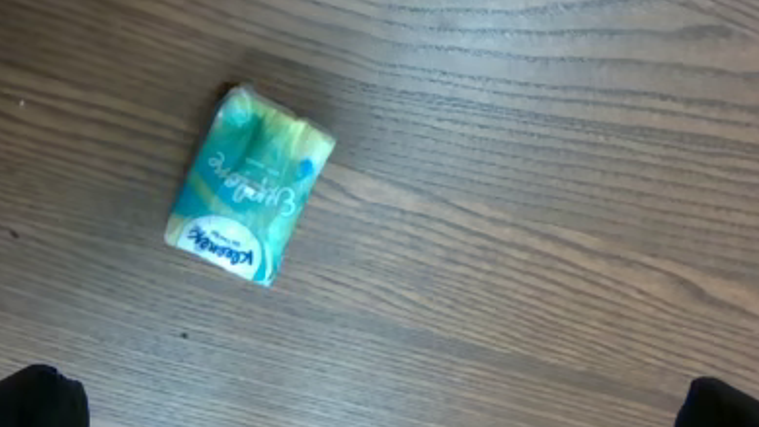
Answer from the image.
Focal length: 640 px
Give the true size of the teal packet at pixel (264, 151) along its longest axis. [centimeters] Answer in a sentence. The estimated length of the teal packet at pixel (264, 151) is 7.3 cm.
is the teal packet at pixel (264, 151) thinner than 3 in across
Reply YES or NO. YES
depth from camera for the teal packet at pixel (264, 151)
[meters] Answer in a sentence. In this image, the depth of the teal packet at pixel (264, 151) is roughly 0.263 m.
